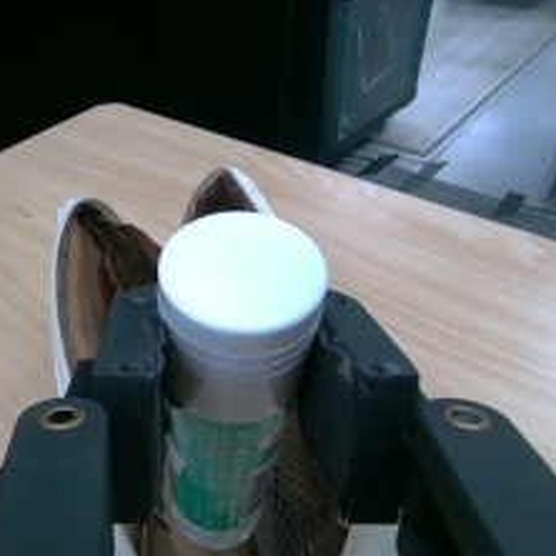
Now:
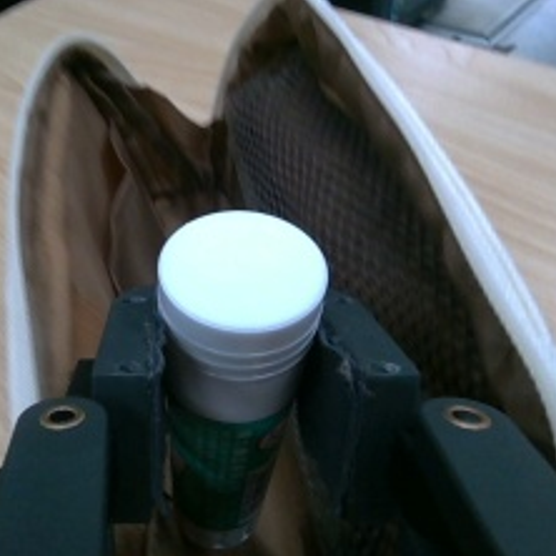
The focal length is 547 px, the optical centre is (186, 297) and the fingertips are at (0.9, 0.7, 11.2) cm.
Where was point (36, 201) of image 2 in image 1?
[65, 311]
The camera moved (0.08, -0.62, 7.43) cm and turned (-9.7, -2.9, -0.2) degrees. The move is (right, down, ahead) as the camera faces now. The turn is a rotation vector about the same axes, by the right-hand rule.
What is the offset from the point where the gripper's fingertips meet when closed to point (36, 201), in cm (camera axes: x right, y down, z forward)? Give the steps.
Match in image 1: (65, 311)
Lens distortion: small
With the camera's turn undone = (65, 311) rotated by (9.7, 2.9, 0.2) degrees = (93, 218)
Disparity in x = 93 − 36 = 57 px
Pixels from centre = 93 − 186 = -93 px
Depth = (focal length × move right − pixels from centre × move ahead) ÷ disparity = (547 × 0.08 − (-93) × 7.43) ÷ 57 = (43.76 − (-690.99)) ÷ 57 = 734.75 ÷ 57 = 12.9 cm
Right of the camera = (x − centre x) × depth ÷ focal length = (36 − 186) × 12.9 ÷ 547 = -3.5 cm
Down from the camera = (y − centre y) × depth ÷ focal length = (201 − 297) × 12.9 ÷ 547 = -2.3 cm
Offset = (right, down, depth) − fingertips = (-3.5, -2.3, 12.9) − (0.9, 0.7, 11.2) = (-4.4, -3.0, 1.7) cm
Is that point where the fingertips would close? no
